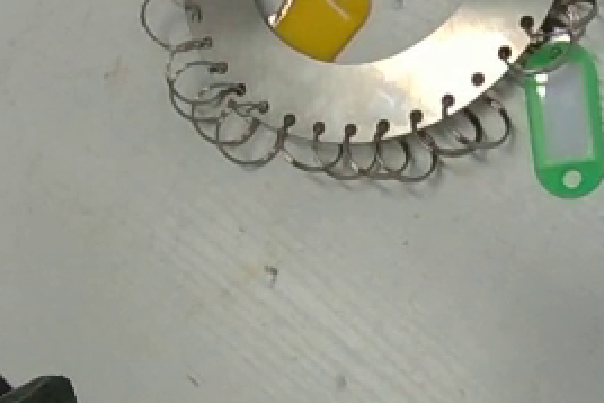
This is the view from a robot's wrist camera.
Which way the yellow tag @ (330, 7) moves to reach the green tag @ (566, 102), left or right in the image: right.
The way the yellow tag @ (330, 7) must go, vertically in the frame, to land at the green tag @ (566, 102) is down.
